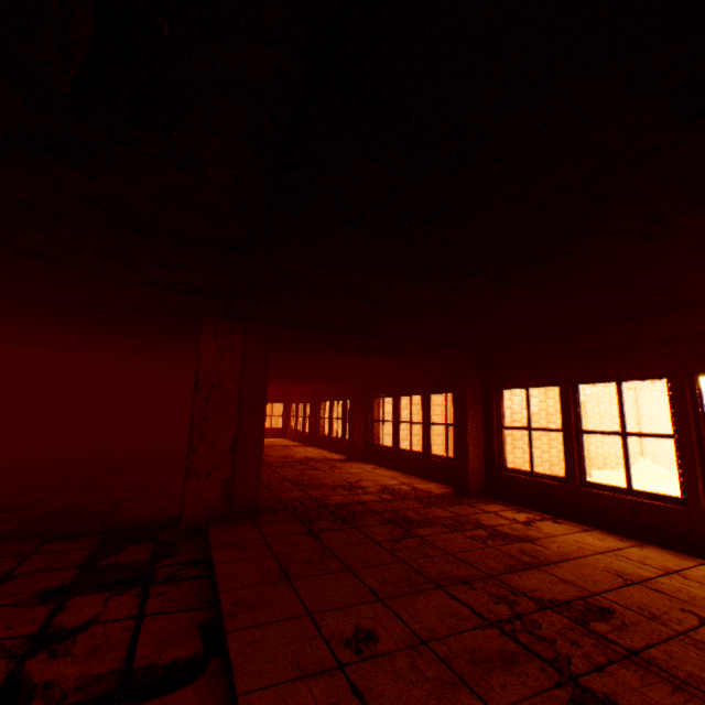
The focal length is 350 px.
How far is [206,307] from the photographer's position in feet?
14.8

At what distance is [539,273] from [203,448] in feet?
14.4

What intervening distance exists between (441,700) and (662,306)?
436 cm

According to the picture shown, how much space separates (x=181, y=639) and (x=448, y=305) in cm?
375

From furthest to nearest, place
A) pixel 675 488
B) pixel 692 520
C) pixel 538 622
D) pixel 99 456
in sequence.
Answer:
pixel 675 488, pixel 99 456, pixel 692 520, pixel 538 622

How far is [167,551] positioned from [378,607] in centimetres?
255

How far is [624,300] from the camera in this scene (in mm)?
3762

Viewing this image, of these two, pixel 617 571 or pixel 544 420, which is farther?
pixel 544 420

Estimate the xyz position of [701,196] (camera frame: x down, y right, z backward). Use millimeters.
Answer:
(-894, 1999, -2021)

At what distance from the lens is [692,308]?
3.96 m

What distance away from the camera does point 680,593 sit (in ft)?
9.49

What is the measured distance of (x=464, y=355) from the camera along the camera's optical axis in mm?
6730

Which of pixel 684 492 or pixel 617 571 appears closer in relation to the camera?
pixel 617 571

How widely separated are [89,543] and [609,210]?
5.61 metres

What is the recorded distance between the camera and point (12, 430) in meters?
7.64

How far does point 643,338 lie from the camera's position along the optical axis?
4359 mm

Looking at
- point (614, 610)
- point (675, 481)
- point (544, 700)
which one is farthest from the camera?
point (675, 481)

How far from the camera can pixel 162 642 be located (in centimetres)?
222

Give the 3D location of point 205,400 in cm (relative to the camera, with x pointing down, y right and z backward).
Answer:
(64, -198, -473)

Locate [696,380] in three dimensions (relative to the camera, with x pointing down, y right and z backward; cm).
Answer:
(32, 393, -402)

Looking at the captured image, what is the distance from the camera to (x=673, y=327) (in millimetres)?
4094

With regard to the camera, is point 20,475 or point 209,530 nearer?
point 209,530

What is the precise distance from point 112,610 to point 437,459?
6463 mm
